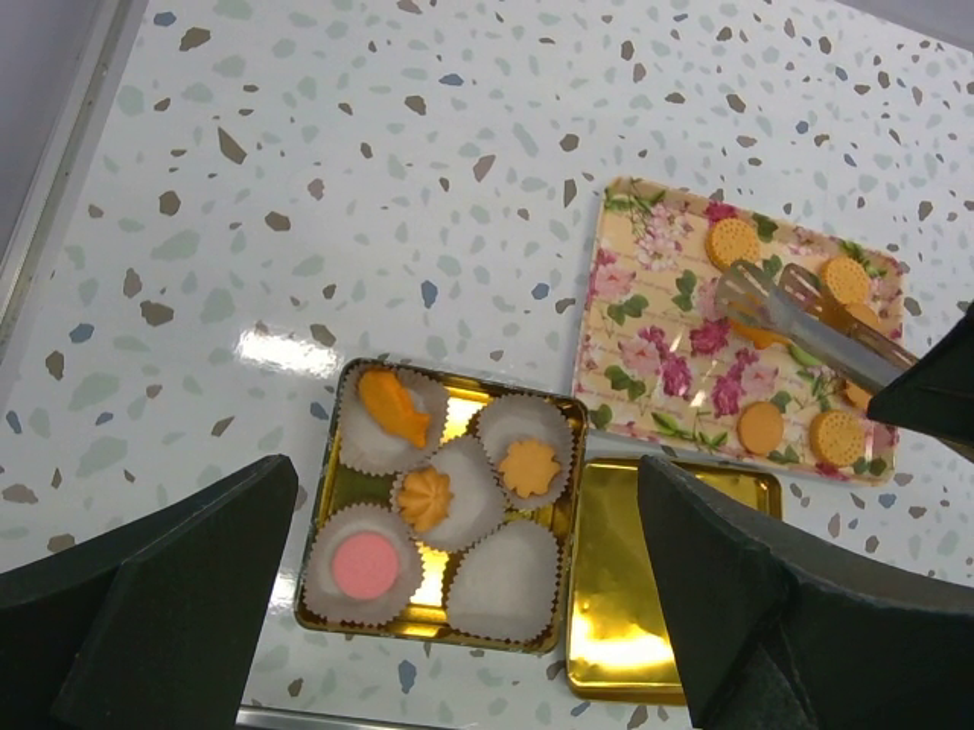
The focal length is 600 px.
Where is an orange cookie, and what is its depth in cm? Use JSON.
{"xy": [758, 425], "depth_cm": 48.4}
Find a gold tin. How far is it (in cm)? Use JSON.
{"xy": [620, 654], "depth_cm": 44.0}
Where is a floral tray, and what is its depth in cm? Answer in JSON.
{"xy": [664, 371], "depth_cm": 48.1}
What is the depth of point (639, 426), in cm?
46.9
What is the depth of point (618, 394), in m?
0.470
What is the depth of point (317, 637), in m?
0.399
